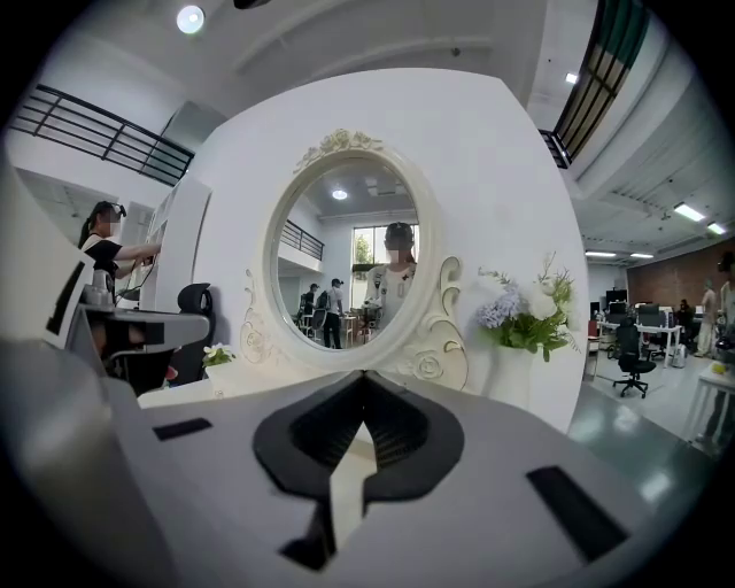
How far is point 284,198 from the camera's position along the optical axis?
0.50m

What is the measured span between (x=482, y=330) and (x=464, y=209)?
0.27 metres

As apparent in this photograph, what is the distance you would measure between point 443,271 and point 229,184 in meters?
1.28

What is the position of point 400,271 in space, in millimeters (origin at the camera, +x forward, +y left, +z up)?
(399, -79, 40)

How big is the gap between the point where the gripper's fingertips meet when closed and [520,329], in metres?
0.29

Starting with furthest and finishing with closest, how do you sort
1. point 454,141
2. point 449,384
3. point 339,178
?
point 339,178
point 454,141
point 449,384

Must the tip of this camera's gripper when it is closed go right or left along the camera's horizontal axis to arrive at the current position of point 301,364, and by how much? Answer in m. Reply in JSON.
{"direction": "left", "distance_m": 0.163}

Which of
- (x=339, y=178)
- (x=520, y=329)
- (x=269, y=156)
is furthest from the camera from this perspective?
(x=269, y=156)

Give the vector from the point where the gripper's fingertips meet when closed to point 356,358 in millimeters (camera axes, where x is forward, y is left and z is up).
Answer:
(257, 14, -101)

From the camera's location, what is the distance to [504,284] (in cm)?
28.6

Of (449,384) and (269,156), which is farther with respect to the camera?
(269,156)

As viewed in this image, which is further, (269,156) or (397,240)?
(269,156)

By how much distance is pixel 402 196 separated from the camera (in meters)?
0.42

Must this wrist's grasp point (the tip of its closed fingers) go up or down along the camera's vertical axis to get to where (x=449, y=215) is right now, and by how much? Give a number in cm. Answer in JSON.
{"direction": "up", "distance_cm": 22.2}

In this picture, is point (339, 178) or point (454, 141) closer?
point (454, 141)

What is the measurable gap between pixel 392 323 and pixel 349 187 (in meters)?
0.41

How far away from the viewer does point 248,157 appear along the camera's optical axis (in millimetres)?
745

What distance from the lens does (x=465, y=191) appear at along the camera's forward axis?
35.0 cm

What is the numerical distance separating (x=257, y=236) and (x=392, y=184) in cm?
44.8

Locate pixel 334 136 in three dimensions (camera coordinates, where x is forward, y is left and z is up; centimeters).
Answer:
(42.1, 9.6, 46.5)

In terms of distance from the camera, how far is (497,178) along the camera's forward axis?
33.0 centimetres

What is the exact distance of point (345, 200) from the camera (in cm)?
47.6

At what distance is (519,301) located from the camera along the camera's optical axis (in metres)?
0.22

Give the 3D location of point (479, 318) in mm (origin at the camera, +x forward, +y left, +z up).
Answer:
(269, -198, -52)

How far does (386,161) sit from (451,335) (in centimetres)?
45.4

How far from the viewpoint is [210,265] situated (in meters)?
0.79

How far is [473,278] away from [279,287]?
530 millimetres
